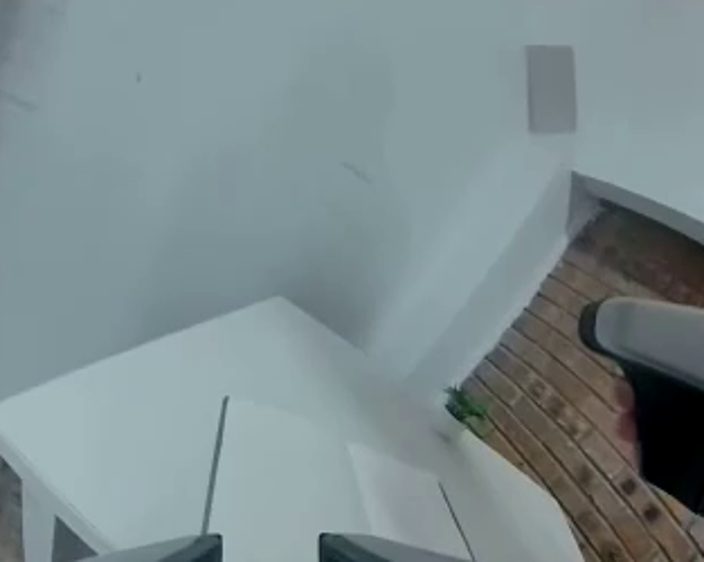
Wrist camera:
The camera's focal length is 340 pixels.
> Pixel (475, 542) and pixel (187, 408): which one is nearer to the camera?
pixel (187, 408)
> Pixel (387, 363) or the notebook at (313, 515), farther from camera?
pixel (387, 363)
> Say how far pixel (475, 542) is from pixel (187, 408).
36.7 cm
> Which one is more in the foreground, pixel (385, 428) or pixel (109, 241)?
pixel (385, 428)
